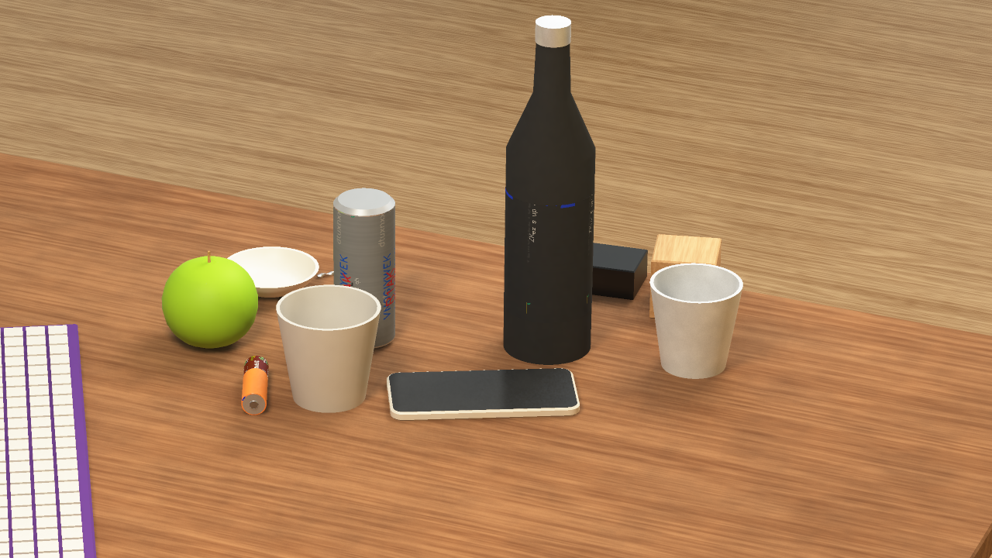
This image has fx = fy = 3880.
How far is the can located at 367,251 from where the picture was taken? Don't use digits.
three hundred thirty-one centimetres
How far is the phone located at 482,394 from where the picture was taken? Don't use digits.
three hundred twenty-six centimetres
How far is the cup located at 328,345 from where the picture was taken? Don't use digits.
three hundred twenty-one centimetres
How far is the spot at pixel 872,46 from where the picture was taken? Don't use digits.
five hundred ninety-four centimetres
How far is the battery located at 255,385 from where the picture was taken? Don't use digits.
three hundred twenty-five centimetres
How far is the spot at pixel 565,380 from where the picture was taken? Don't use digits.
three hundred twenty-nine centimetres
